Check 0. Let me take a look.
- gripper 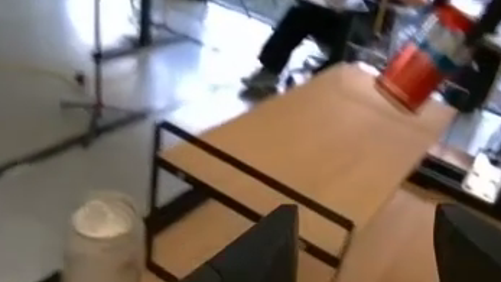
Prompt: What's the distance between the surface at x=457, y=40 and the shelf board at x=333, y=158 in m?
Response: 0.18

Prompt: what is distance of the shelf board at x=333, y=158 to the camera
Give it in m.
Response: 0.49

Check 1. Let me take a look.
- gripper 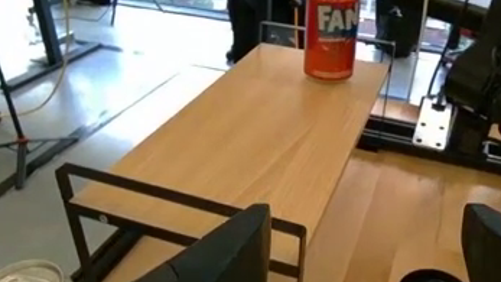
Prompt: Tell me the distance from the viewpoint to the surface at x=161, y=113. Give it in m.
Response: 2.57

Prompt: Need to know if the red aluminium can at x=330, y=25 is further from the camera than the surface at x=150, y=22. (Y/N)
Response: N

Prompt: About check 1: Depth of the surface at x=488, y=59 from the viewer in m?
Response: 0.59

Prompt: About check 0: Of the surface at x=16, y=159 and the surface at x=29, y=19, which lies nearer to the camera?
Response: surface at x=16, y=159

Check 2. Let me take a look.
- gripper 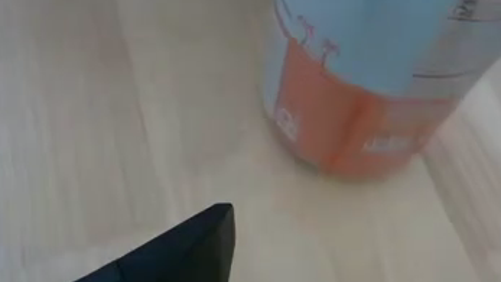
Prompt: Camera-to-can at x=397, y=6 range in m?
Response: 0.10

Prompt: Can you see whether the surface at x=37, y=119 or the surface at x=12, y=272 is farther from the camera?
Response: surface at x=37, y=119

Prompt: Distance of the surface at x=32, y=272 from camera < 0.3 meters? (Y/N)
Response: Y

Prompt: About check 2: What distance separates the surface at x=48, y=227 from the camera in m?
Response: 0.15

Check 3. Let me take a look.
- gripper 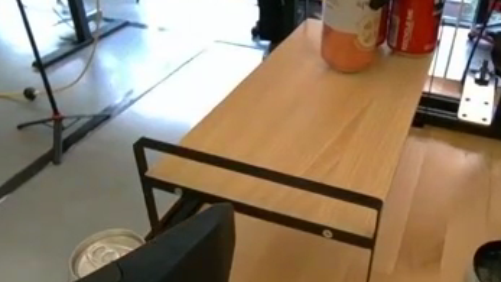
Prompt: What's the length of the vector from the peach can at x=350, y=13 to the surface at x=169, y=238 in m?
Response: 0.46

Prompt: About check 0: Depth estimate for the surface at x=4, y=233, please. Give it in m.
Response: 1.68

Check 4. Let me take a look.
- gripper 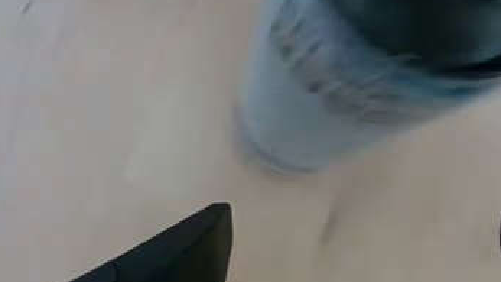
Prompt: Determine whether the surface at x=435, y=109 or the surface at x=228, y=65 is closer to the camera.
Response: surface at x=435, y=109

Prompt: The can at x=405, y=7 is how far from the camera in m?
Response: 0.09

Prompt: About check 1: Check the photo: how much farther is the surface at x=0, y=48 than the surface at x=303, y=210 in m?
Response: 2.86

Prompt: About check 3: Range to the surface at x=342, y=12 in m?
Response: 0.51

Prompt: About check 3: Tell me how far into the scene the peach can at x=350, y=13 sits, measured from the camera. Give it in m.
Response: 0.51

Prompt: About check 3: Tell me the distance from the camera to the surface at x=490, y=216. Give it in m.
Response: 0.54

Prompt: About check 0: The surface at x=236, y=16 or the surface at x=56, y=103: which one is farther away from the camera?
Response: surface at x=236, y=16

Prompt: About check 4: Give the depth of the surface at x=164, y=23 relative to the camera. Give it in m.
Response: 0.23

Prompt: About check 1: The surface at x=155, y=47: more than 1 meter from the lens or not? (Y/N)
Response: Y

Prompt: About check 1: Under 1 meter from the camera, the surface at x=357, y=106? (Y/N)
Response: Y

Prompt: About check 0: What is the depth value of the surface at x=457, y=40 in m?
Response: 0.47

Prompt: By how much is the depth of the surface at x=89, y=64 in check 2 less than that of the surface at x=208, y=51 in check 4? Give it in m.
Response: 0.05

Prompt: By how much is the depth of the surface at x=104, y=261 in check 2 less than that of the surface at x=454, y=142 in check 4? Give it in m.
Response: 0.09

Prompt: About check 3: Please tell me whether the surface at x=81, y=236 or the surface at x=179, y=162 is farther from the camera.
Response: surface at x=81, y=236

